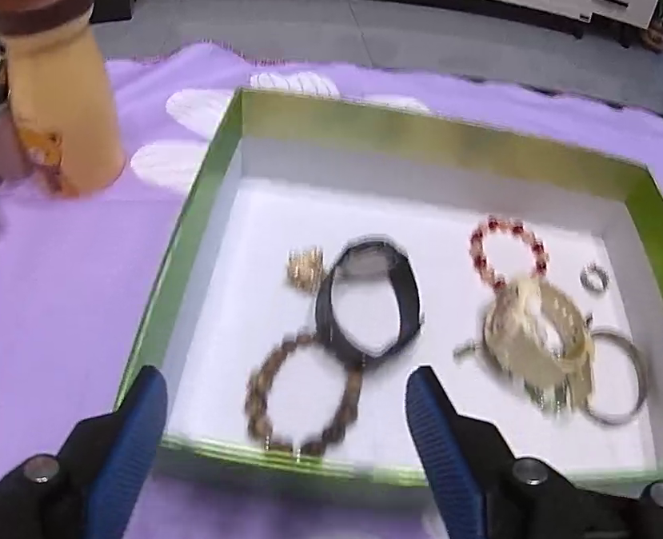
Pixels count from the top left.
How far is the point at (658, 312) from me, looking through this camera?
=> 25.4 cm
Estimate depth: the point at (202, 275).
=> 24.6 cm
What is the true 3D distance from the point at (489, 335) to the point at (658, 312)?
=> 11.7 cm
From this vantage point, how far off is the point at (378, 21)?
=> 152.8 cm
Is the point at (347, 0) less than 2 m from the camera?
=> yes
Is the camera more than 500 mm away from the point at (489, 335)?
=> no
